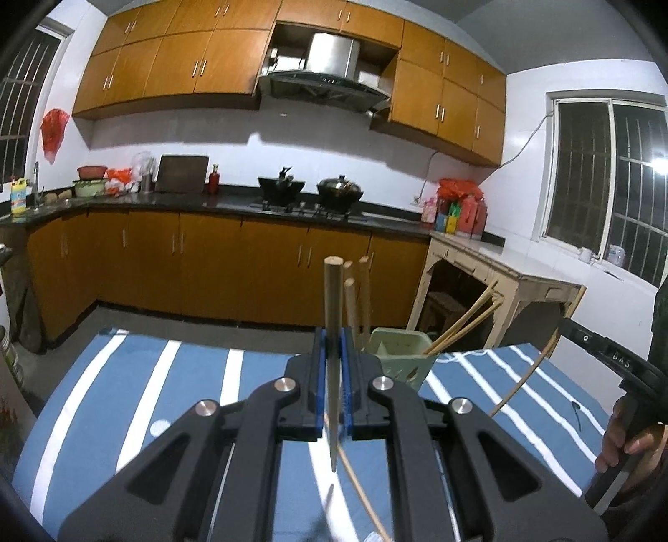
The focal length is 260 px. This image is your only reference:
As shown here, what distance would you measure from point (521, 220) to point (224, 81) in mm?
2356

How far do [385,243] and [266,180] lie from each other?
33.34 inches

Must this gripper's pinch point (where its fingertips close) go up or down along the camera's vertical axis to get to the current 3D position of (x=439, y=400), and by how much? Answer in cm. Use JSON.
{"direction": "down", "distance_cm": 21.6}

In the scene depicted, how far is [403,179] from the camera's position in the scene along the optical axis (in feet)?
6.681

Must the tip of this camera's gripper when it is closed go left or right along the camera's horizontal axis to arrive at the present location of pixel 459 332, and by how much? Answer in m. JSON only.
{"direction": "right", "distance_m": 0.161}

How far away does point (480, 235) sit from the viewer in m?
1.969

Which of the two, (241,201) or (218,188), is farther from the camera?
(218,188)

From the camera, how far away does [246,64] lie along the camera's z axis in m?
1.169

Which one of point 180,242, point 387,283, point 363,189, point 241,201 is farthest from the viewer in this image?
point 363,189

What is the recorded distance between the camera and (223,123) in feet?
5.232

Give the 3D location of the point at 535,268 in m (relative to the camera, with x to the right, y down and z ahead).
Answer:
(1.064, -0.017, 1.039)

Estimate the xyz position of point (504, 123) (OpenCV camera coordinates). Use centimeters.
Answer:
(153.2, -133.3, 162.9)

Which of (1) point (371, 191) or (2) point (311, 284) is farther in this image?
(1) point (371, 191)

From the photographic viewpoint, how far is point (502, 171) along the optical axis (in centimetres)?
176.0

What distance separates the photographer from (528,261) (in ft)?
4.112

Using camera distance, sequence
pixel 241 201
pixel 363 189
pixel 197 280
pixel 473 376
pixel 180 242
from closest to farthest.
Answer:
1. pixel 473 376
2. pixel 180 242
3. pixel 197 280
4. pixel 241 201
5. pixel 363 189

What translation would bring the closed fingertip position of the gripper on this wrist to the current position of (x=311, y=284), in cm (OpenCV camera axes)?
(-13.4, 4.3, 144.7)

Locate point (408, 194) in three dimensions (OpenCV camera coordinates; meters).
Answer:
(0.654, -0.668, 2.087)

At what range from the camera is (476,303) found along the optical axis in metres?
0.278

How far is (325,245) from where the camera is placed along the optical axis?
1.503 meters

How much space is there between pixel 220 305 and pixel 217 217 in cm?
56.3

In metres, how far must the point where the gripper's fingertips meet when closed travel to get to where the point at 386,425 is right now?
0.068

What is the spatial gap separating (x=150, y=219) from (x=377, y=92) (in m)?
1.610

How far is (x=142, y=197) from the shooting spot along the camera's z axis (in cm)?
134.2

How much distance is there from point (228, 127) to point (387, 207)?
57.31 inches

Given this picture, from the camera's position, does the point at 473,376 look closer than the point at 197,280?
Yes

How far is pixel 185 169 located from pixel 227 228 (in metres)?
0.792
